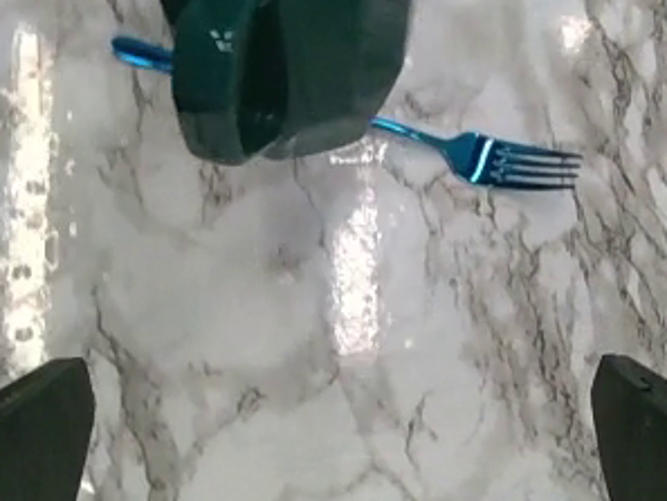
The spot at pixel x=430, y=367 and the spot at pixel x=86, y=497: distance?
A) 8.4 inches
B) 5.9 inches
Answer:
B) 5.9 inches
Determine whether the spot at pixel x=367, y=111 is positioned at a distance of less than 16 inches from the camera.
A) Yes
B) No
Answer:
A) Yes
Range to the spot at pixel x=243, y=64?
A) 8.3 inches
B) 5.8 inches
Answer:
A) 8.3 inches
Estimate depth: the spot at pixel x=425, y=77.
A) 32.6 inches
B) 8.0 inches
C) 16.2 inches
Answer:
C) 16.2 inches
